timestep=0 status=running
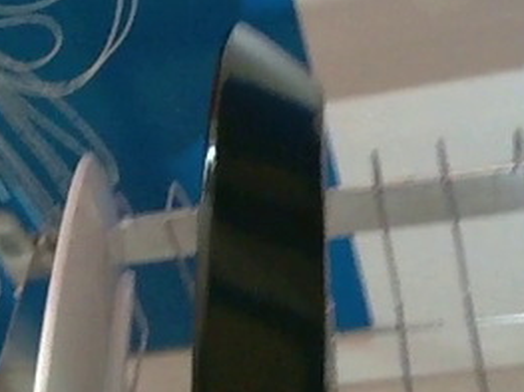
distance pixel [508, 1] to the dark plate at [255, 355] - 30.5 cm
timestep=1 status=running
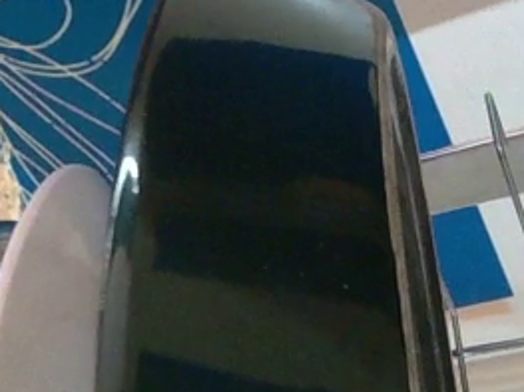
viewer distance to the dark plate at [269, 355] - 8.2 cm
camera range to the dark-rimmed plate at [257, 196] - 8.8 cm
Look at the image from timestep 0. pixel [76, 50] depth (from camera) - 41.9 cm
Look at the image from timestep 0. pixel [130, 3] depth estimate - 39.9 cm
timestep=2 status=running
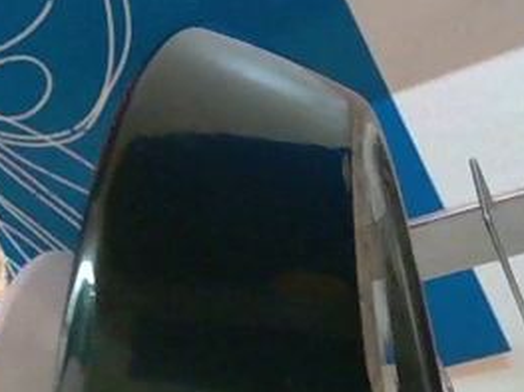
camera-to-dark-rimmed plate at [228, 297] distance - 7.9 cm
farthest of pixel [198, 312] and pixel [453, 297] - pixel [453, 297]
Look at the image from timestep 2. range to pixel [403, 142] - 35.7 cm
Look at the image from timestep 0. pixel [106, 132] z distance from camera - 45.7 cm
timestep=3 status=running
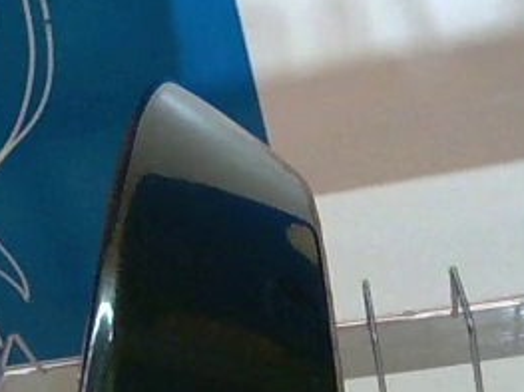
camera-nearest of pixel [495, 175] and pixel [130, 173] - pixel [130, 173]
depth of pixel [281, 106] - 32.6 cm
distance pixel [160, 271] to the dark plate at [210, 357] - 1.0 cm
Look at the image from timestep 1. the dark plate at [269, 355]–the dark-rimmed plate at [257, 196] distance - 1.8 cm
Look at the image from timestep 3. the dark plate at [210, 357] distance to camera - 7.6 cm
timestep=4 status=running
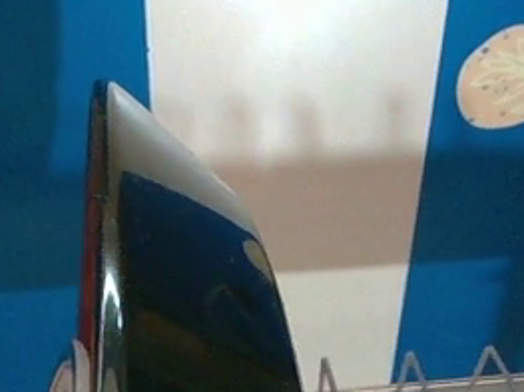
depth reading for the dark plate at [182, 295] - 7.8 cm
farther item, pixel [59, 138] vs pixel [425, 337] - pixel [425, 337]
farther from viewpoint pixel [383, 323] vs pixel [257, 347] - pixel [383, 323]
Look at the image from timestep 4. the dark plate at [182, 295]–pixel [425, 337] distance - 36.8 cm
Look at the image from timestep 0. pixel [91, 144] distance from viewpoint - 46.3 cm
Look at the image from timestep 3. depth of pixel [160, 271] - 7.8 cm
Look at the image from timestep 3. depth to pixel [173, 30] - 30.2 cm
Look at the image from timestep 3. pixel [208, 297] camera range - 8.0 cm
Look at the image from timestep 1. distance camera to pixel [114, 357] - 8.0 cm
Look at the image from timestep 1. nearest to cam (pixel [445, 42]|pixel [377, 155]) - pixel [377, 155]
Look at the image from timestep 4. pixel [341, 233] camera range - 38.0 cm
